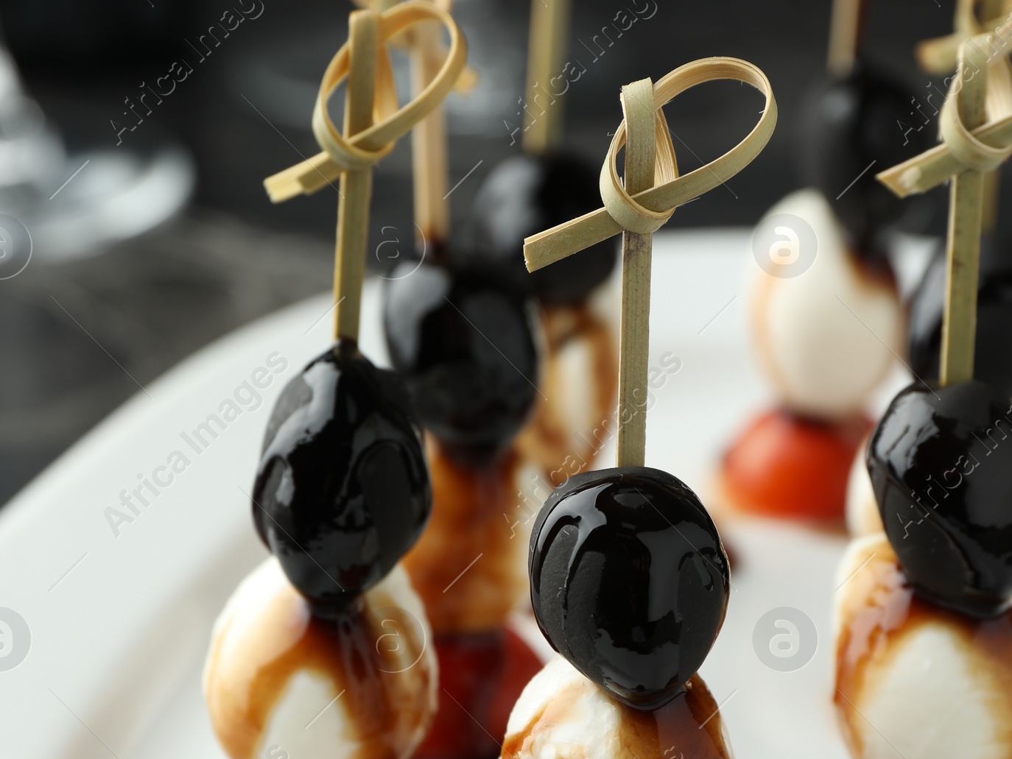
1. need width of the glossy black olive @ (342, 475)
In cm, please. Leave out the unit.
1.6
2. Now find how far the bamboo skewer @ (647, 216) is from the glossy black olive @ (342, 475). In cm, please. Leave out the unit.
4.3
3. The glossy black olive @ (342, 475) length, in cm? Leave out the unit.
2.5
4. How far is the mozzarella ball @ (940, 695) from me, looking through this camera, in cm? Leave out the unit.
30.4
